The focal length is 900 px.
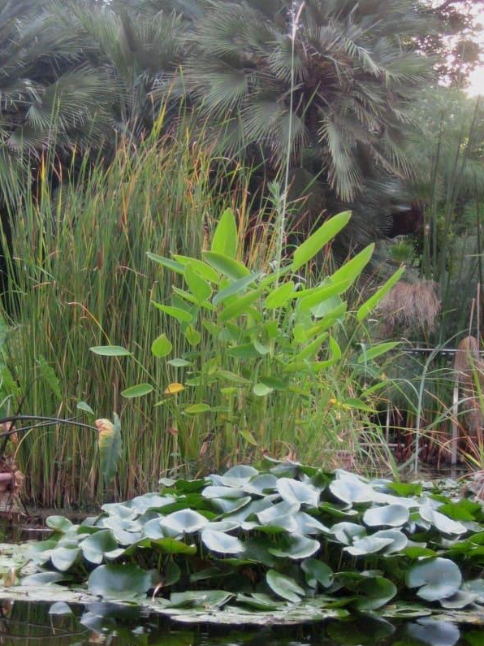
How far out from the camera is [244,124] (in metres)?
7.46

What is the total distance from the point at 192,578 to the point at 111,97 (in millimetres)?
7344

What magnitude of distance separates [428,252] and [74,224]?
11.0 feet

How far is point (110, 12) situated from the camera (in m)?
9.05

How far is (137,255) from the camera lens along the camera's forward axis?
3086mm

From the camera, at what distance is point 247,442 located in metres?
2.80

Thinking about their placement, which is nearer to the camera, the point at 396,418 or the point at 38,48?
the point at 396,418

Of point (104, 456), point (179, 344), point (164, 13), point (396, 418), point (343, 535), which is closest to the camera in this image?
point (343, 535)

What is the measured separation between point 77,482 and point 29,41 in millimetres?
6637

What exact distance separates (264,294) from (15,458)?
3.34 feet

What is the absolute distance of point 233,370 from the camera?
287cm

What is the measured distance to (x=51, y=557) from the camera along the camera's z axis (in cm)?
184

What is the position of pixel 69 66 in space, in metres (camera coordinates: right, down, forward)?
(-1.76, -2.61, 9.12)

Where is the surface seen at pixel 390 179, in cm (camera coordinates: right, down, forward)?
(150, -145, 915)

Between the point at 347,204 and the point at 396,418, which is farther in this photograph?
the point at 347,204

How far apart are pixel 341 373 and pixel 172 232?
0.93 m

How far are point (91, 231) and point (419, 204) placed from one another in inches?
272

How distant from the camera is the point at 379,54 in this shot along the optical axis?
26.9 ft

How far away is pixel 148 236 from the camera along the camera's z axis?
306 centimetres

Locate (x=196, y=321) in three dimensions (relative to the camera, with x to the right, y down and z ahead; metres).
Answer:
(-0.14, 0.00, 2.76)

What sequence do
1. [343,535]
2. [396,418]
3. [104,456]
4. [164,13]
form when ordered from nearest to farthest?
[343,535], [104,456], [396,418], [164,13]

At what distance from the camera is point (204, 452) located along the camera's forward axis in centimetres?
278

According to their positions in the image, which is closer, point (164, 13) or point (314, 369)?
point (314, 369)
